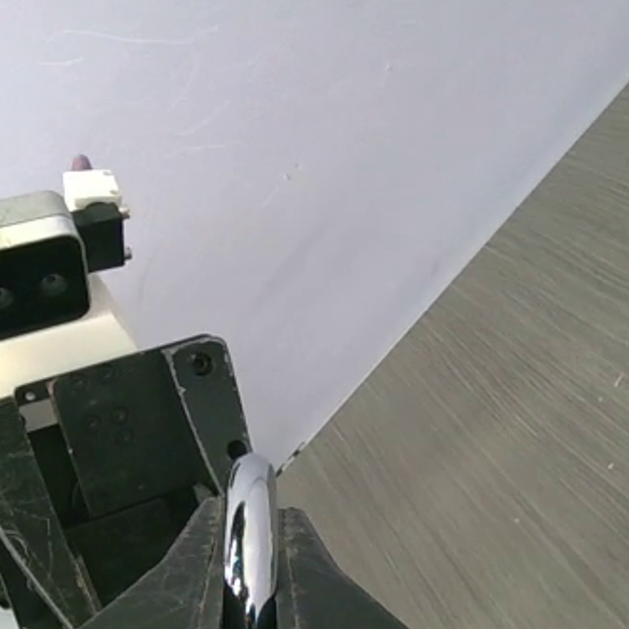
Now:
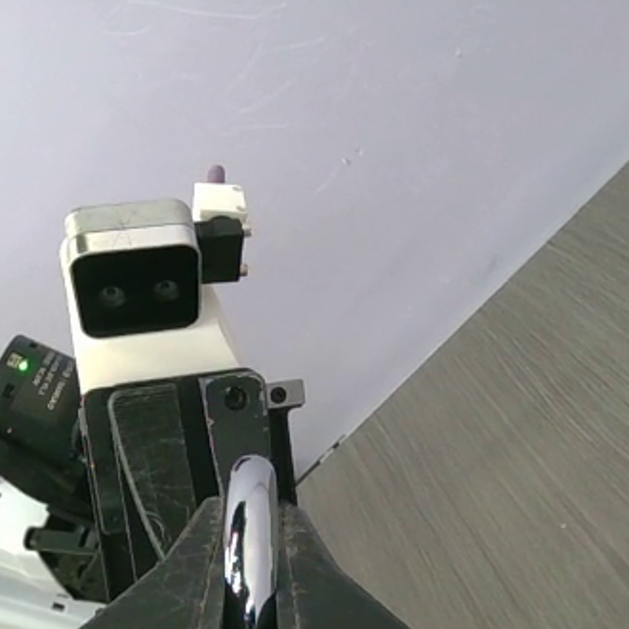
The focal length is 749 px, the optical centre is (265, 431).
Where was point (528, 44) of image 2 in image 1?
[455, 55]
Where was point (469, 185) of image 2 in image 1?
[408, 192]
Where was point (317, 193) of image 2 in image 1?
[260, 208]
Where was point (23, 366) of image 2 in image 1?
moved
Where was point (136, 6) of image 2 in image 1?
[69, 35]
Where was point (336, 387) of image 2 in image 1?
[292, 395]
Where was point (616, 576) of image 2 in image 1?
[568, 566]
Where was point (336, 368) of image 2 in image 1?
[291, 377]
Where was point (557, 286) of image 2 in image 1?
[497, 287]
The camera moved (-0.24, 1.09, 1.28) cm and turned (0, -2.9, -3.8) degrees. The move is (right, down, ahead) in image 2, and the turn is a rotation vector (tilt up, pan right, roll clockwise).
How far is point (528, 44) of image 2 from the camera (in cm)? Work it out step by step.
Match in image 1: (455, 55)
Lens distortion: small
Without the rotation = (455, 55) rotated by (0, 2.9, 3.8) degrees = (521, 64)
Shift in y = 64 - 44 = 20 px
Pixels from centre = 64 - 431 = -367 px
Depth = (focal length * move down - pixels from centre * move ahead) / shift = (749 * 1.09 - (-367) * 1.28) / 20 = (816.41 - (-469.76)) / 20 = 1286.17 / 20 = 64.3 cm
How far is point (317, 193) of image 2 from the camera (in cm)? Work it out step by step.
Match in image 1: (260, 208)
Lens distortion: small
Without the rotation = (260, 208) rotated by (0, 2.9, 3.8) degrees = (313, 209)
Shift in y = 209 - 193 = 16 px
Pixels from centre = 209 - 431 = -222 px
Depth = (focal length * move down - pixels from centre * move ahead) / shift = (749 * 1.09 - (-222) * 1.28) / 16 = (816.41 - (-284.16)) / 16 = 1100.57 / 16 = 68.8 cm
